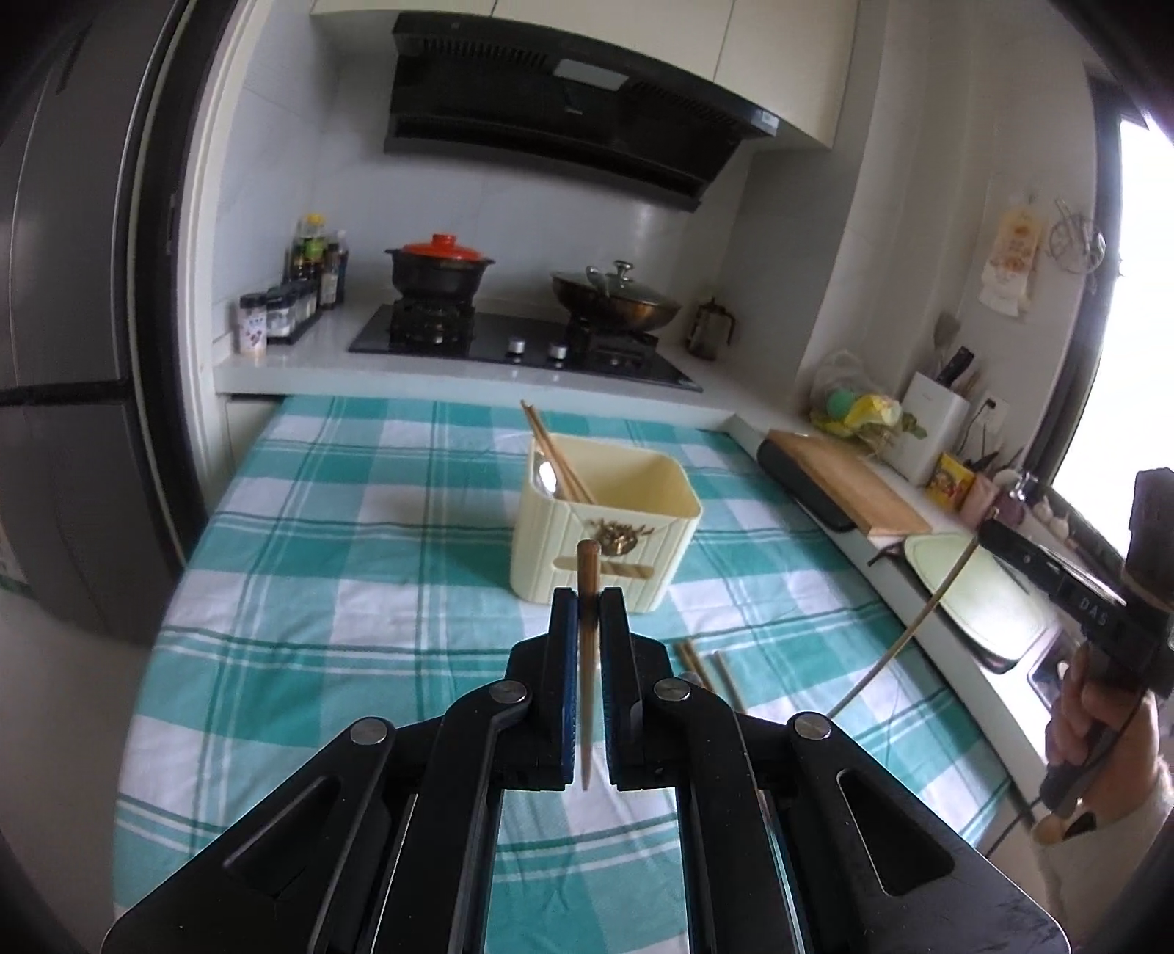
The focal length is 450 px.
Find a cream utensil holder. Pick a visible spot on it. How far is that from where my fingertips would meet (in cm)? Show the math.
Where the fingertips would meet: pixel (582, 604), depth ~ 13.1 cm
Cream utensil holder: pixel (646, 514), depth ~ 38.6 cm
Forward = object depth - fingertip depth = 38.6 - 13.1 = 25.5 cm
Right of the fingertips ~ 5.5 cm
Down from the fingertips ~ -1.0 cm
Distance = sqrt(forward**2 + right**2 + down**2) = sqrt(25.5**2 + 5.5**2 + (-1.0)**2) = 26.1 cm
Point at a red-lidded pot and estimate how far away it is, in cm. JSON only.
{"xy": [439, 268], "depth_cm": 82.5}
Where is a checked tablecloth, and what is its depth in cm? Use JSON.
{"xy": [351, 588], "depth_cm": 38.5}
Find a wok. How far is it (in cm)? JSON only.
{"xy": [617, 301], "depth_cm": 90.9}
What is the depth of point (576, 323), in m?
1.084
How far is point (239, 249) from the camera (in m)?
0.571
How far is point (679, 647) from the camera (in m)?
0.423
